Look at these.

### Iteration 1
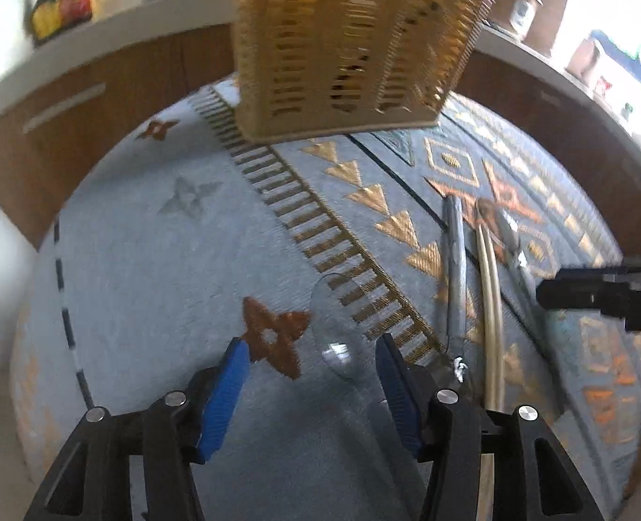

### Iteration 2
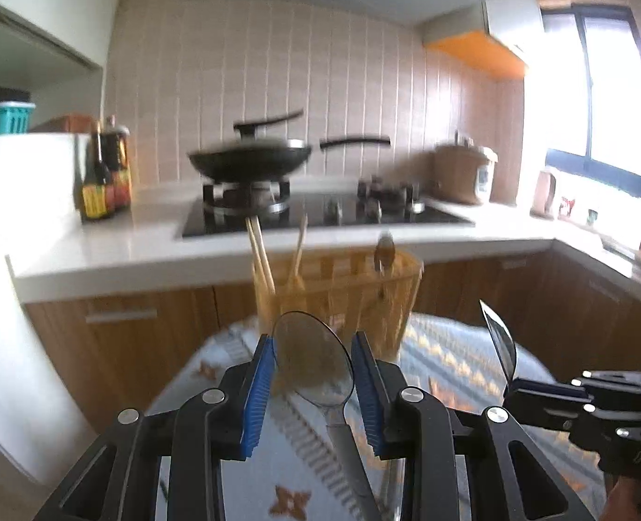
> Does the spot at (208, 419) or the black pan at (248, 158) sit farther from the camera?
the black pan at (248, 158)
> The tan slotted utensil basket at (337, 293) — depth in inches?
10.9 inches
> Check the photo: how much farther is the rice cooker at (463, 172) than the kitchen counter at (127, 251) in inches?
22.6 inches
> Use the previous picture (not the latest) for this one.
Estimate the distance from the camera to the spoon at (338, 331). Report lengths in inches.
5.3 inches
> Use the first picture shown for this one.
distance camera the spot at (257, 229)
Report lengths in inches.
6.2 inches
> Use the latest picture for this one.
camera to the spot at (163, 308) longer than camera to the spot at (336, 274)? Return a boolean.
true
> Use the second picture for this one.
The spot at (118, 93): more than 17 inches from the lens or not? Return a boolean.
true
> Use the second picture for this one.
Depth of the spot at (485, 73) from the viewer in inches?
42.8 inches
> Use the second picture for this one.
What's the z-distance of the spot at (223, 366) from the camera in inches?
13.6 inches
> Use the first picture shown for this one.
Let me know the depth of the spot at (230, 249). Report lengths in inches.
5.9 inches
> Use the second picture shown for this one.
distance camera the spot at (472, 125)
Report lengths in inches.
46.4 inches
